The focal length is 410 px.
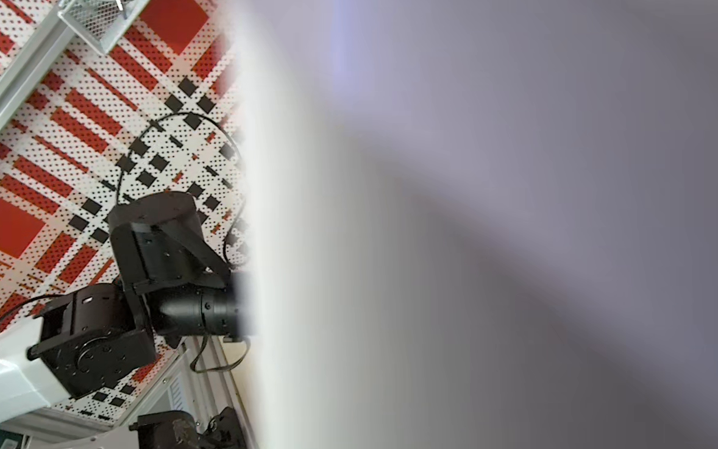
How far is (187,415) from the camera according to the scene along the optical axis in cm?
47.0

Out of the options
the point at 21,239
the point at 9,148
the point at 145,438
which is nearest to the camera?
the point at 145,438

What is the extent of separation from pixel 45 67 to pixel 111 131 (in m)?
0.106

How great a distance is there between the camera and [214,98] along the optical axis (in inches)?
25.02

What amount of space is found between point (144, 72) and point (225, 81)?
0.114 m

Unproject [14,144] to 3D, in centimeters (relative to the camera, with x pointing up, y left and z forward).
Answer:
(9.8, 45.8, 52.7)

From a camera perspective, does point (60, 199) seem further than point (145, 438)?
Yes

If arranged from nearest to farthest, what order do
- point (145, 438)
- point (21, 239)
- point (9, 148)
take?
point (145, 438)
point (9, 148)
point (21, 239)

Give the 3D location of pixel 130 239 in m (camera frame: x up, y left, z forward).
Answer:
(-0.011, 0.180, 0.311)

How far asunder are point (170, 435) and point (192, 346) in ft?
1.017

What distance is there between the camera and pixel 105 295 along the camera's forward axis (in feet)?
1.133

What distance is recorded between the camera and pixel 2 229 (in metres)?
0.552

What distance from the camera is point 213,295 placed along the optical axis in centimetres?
35.8

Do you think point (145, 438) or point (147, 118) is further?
point (147, 118)

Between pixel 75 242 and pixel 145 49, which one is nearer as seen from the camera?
pixel 145 49

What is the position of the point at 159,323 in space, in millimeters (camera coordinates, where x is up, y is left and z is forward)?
(-83, 179, 353)

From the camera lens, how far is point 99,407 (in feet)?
2.354

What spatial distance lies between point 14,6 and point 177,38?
0.183 m

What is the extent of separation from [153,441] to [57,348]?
0.588ft

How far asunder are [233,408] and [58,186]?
392mm

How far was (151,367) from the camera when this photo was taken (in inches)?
29.17

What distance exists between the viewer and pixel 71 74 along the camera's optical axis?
0.534 m

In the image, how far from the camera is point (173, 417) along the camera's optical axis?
45.9 cm
